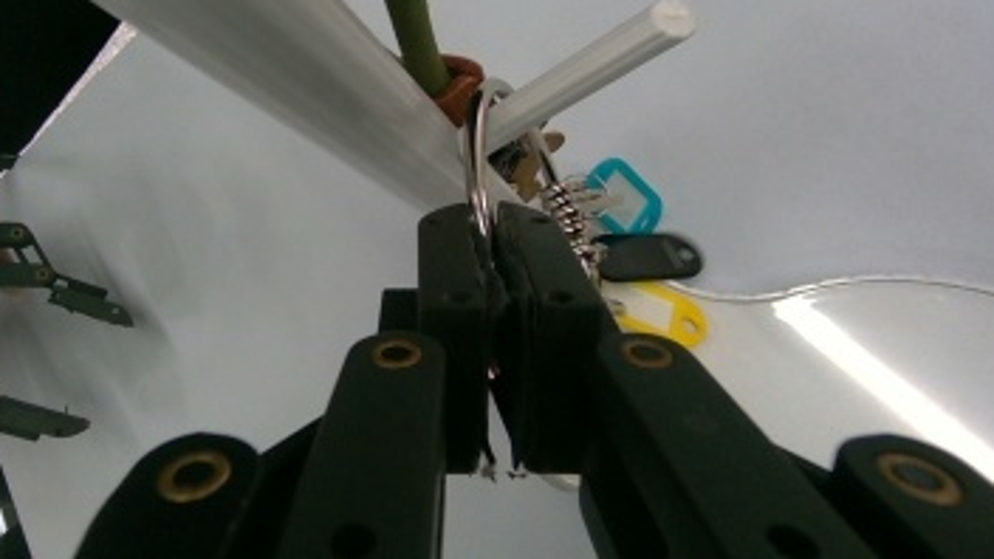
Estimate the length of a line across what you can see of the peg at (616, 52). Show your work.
Physical span ≈ 3.4 cm
Edge pixels: (489, 128), (691, 9)
Span in pixels = √((691 - 489)² + (128 - 9)²) = 234 px
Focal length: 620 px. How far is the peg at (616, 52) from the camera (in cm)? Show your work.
Depth = focal length · physical span / span in pixels = 620 · 3.4 / 234 = 9.0 cm
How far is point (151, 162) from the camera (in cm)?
36.0
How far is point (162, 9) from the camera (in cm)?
6.2
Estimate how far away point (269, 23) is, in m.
0.070
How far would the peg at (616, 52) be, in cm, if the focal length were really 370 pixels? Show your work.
Depth = focal length · physical span / span in pixels = 370 · 3.4 / 234 = 5.4 cm
